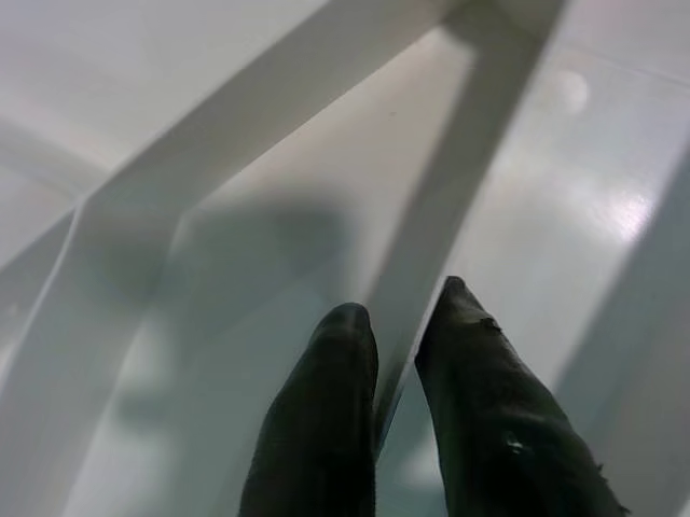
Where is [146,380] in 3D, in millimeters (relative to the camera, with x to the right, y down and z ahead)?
(-65, 38, 139)

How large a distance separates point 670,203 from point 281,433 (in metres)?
0.115

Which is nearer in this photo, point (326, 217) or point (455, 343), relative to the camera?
point (455, 343)

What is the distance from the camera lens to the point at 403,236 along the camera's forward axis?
0.421 feet

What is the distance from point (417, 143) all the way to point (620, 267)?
6.5 centimetres

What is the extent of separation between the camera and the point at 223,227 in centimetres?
13.7

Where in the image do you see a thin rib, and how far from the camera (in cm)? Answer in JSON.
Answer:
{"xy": [428, 312], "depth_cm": 8.9}

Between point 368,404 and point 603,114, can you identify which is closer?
point 368,404

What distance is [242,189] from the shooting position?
0.447ft

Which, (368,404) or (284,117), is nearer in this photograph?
(368,404)

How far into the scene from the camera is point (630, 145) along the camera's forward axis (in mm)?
117

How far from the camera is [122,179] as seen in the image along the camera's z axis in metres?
0.115

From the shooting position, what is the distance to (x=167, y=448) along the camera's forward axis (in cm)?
14.0

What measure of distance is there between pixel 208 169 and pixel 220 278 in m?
0.034

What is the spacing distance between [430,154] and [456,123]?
12mm

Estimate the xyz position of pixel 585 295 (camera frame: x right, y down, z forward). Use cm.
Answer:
(6.3, 0.9, 11.6)

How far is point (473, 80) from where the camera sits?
5.04 inches

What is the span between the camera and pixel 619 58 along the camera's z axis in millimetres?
115
